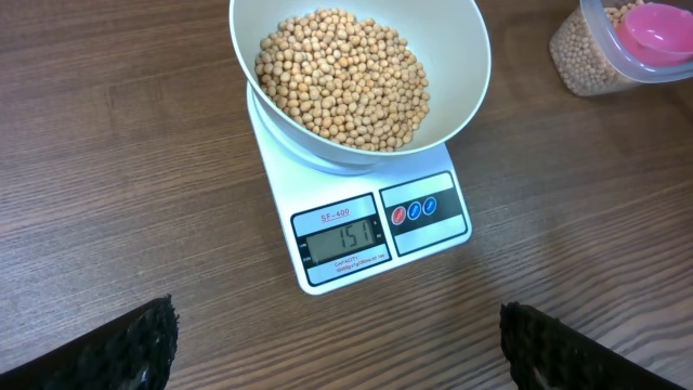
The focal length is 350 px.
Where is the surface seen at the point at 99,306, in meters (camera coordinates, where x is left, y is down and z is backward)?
(0.168, 0.074, -0.236)

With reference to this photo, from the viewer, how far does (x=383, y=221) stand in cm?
27.7

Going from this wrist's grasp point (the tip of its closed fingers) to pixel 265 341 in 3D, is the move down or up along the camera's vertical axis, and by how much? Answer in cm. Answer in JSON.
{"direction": "down", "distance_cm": 7.2}

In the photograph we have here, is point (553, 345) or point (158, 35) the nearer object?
point (553, 345)

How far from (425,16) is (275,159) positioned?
159 millimetres

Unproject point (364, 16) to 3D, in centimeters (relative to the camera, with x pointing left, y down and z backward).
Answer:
(-1.4, -14.7, -28.7)

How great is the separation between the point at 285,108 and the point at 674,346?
41.7 centimetres

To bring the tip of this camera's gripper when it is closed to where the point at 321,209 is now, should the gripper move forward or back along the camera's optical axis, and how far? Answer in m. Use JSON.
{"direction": "forward", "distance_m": 0.169}

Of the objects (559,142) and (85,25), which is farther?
(559,142)

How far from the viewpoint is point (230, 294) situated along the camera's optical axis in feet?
0.84

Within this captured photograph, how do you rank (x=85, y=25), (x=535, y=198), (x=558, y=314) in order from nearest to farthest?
(x=85, y=25) < (x=558, y=314) < (x=535, y=198)

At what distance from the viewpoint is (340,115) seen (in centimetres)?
24.2

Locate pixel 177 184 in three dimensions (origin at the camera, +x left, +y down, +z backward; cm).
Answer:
(12.9, -0.9, -26.6)

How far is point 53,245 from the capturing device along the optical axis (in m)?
0.24

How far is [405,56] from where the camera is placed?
0.28m

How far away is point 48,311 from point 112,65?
186 mm

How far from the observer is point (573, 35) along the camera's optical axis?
0.34 metres

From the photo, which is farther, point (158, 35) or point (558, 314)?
point (558, 314)

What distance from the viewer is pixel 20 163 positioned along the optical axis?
0.807 feet

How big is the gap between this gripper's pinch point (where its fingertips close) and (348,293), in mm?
185

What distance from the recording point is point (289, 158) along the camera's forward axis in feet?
0.87

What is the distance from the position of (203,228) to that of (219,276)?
0.04 m

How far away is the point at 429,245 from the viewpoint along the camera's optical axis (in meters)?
0.28

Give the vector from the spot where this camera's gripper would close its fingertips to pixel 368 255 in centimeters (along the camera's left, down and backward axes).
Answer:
(-1.7, 1.2, -17.6)

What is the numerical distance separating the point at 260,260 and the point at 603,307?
0.32 meters

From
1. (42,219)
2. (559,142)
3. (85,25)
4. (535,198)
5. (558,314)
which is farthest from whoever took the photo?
(559,142)

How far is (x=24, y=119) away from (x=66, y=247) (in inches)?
3.98
